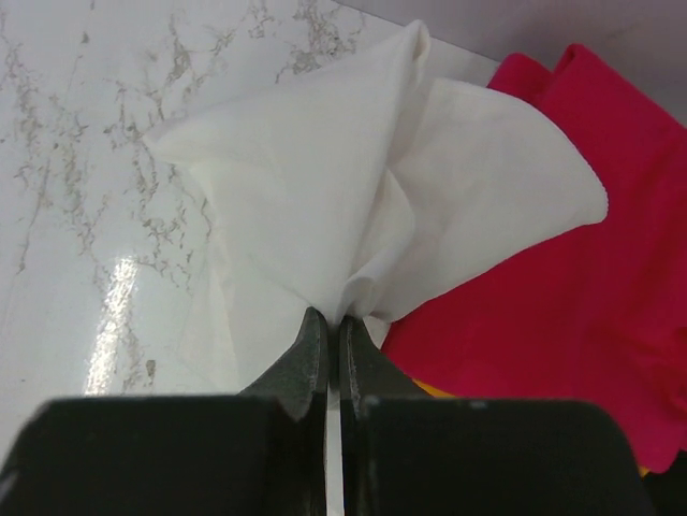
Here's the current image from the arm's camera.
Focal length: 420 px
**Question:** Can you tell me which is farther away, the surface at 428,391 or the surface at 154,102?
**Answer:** The surface at 154,102

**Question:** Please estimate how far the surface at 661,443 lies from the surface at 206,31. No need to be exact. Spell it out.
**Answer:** Forty-four centimetres

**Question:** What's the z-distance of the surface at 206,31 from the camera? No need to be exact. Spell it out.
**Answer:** Thirty-two centimetres

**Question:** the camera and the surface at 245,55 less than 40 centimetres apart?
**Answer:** Yes

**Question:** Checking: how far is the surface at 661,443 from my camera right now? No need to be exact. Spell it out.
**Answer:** Twenty-eight centimetres

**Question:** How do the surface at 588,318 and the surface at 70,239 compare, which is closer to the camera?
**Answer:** The surface at 588,318

